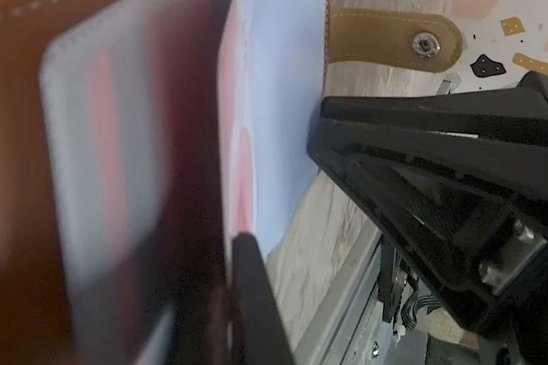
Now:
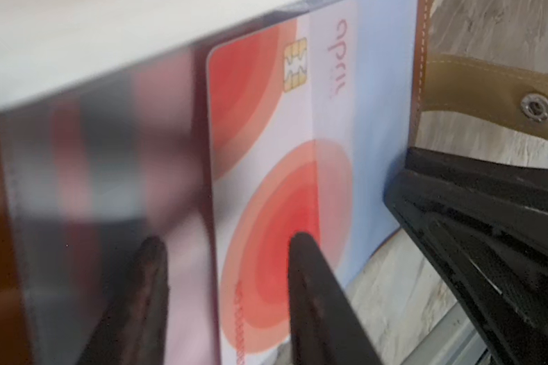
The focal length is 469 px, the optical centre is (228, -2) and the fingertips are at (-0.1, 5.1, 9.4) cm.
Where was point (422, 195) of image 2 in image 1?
[342, 139]
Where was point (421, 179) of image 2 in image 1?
[340, 124]
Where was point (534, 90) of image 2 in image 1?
[423, 30]
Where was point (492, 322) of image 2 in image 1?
[413, 242]
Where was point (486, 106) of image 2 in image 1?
[382, 51]
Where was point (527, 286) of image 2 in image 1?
[435, 204]
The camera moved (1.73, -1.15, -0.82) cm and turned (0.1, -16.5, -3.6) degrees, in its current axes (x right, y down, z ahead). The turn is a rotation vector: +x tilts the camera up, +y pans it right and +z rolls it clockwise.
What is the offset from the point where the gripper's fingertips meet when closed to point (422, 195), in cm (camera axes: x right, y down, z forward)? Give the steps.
Match in image 1: (342, 139)
Lens distortion: small
Without the rotation = (342, 139) rotated by (-0.1, 16.5, 3.6) degrees = (490, 169)
Disparity in x = 490 − 422 = 68 px
Pixels from centre = 490 − 228 = 262 px
Depth = (focal length × move right − pixels from centre × move ahead) / disparity = (469 × 1.73 − 262 × (-0.82)) / 68 = (811.37 − (-214.84)) / 68 = 1026.21 / 68 = 15.1 cm
Right of the camera ≈ 6.2 cm
Down from the camera ≈ 5.9 cm
From the fingertips = (right, down, depth) − fingertips = (6.2, 5.9, 15.1) − (-0.1, 5.1, 9.4) = (6.3, 0.8, 5.7) cm
Between the fingers? no
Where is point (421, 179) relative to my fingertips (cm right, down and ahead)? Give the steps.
Match in image 1: (340, 124)
Lens distortion: small
Without the rotation = (340, 124) rotated by (-0.1, 16.5, 3.6) degrees = (488, 152)
Disparity in x = 488 − 421 = 67 px
Pixels from centre = 488 − 228 = 260 px
Depth = (focal length × move right − pixels from centre × move ahead) / disparity = (469 × 1.73 − 260 × (-0.82)) / 67 = (811.37 − (-213.2)) / 67 = 1024.57 / 67 = 15.3 cm
Right of the camera ≈ 6.3 cm
Down from the camera ≈ 5.5 cm
From the fingertips = (right, down, depth) − fingertips = (6.3, 5.5, 15.3) − (-0.1, 5.1, 9.4) = (6.4, 0.4, 5.9) cm
Between the fingers? no
